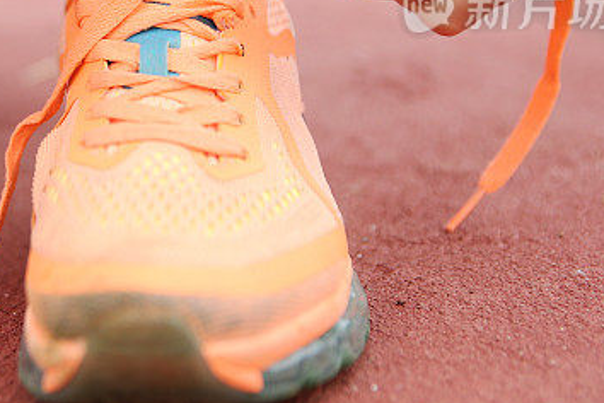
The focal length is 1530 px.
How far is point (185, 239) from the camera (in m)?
0.461
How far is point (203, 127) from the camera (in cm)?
50.9
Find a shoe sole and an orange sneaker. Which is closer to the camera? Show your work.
Shoe sole: at (183, 369), depth ~ 42.9 cm
Orange sneaker: at (185, 173), depth ~ 48.4 cm
Comparison: 42.9 < 48.4
Closer to the camera: shoe sole
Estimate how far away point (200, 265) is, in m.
0.452
